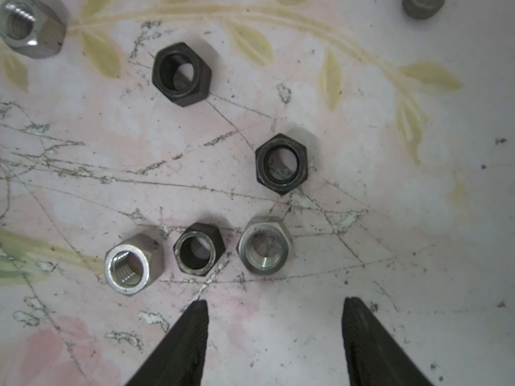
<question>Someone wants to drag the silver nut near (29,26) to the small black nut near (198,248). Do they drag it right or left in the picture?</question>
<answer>right</answer>
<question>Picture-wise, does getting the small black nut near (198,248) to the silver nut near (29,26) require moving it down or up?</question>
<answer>up</answer>
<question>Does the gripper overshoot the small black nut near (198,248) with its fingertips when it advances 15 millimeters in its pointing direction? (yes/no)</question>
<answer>no</answer>
